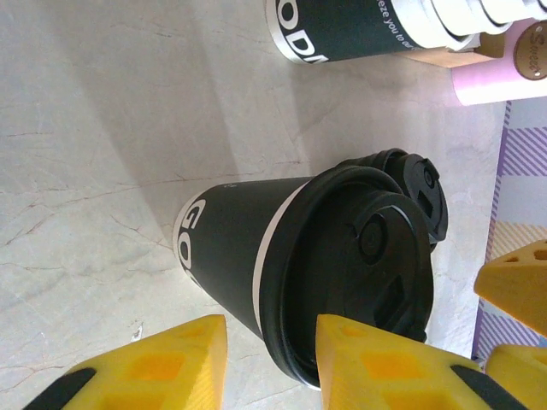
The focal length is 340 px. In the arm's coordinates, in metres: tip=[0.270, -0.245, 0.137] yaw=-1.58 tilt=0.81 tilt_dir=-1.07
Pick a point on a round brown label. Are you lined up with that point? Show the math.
Round brown label: pixel (531, 50)
Spot straight below the gripper: (120, 257)
Offset right in the picture ≈ 0.394 m
Offset up in the picture ≈ 0.176 m
Picture right, in the arm's axes = (cos(yaw), sin(yaw)) = (cos(-1.58), sin(-1.58)) = (-0.009, -1.000)
Picture up, in the arm's axes = (-sin(yaw), cos(yaw)) = (1.000, -0.009)
Move = offset right * picture right + offset up * picture up = 0.394 * (-0.009, -1.000) + 0.176 * (1.000, -0.009) = (0.172, -0.396) m
Goal = tip + move = (0.270, -0.245) + (0.172, -0.396) = (0.442, -0.641) m
Distance to move = sqrt(0.172^2 + (-0.396)^2) = 0.432 m
Lined up (within 0.02 m)? 0.432 >= 0.02, so no
